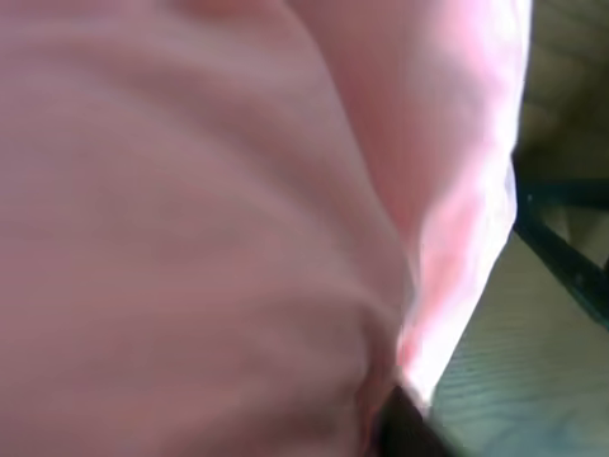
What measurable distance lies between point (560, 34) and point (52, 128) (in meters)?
0.214

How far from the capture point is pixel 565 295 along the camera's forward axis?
255 millimetres

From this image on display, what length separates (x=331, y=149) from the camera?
148 mm

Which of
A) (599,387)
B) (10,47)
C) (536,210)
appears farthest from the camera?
(599,387)

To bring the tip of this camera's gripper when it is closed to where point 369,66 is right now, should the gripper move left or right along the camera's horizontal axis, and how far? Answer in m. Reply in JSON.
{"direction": "right", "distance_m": 0.019}

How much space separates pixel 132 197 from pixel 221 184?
0.089 ft

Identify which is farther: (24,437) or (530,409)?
(530,409)

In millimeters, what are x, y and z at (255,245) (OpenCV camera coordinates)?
(-17, 6, 145)

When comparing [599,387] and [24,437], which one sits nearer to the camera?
[24,437]

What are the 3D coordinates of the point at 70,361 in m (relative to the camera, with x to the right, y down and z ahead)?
(-0.072, 0.041, 0.130)

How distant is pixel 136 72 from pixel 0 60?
0.032 meters

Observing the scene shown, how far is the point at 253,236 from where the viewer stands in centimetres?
14.4

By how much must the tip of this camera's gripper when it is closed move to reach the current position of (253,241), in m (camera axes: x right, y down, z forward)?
(-0.021, -0.029, 0.049)

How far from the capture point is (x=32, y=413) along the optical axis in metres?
0.128

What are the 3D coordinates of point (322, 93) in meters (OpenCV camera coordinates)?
(0.007, -0.047, 0.143)

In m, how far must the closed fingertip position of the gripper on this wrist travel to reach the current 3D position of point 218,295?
0.058

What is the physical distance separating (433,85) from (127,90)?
0.101 meters

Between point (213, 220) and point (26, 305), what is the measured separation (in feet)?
0.194

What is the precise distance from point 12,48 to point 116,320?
0.263ft

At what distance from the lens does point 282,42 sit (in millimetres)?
135

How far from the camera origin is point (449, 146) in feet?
0.482

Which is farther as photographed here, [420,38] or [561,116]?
[561,116]

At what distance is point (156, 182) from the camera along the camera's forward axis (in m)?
0.128

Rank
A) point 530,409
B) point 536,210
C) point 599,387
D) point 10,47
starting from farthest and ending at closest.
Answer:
point 599,387 → point 530,409 → point 536,210 → point 10,47

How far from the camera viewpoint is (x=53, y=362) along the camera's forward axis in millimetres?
128

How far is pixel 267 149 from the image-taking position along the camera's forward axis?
0.458 feet

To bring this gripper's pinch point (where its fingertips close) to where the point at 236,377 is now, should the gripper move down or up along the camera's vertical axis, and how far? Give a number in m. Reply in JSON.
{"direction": "down", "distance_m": 0.019}
